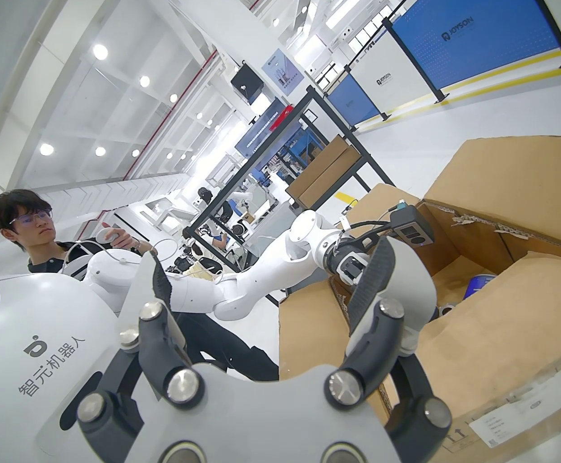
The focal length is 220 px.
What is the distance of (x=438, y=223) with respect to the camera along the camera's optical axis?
41.8cm

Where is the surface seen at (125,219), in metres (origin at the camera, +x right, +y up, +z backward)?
(-3.124, 0.221, -4.290)

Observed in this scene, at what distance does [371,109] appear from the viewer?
9.108 feet

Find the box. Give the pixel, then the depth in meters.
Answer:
(509,171), 0.270 meters

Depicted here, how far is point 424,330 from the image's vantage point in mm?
272

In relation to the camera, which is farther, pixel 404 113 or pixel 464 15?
pixel 404 113

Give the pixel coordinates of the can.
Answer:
(483, 282)

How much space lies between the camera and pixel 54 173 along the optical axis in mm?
3580

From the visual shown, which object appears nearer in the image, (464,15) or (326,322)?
(326,322)

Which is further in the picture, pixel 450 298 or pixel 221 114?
pixel 221 114

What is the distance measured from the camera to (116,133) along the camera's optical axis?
164.91 inches

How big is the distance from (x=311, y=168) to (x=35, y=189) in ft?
16.141

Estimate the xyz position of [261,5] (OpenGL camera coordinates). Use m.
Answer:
(-0.362, 4.285, -3.799)

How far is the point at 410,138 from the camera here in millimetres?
1986

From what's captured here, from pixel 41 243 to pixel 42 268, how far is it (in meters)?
0.098

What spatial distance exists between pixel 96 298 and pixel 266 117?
11.452 feet

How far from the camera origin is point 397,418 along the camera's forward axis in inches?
2.62

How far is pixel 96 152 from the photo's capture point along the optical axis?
13.292 feet

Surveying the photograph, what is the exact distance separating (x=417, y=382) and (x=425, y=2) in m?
2.445
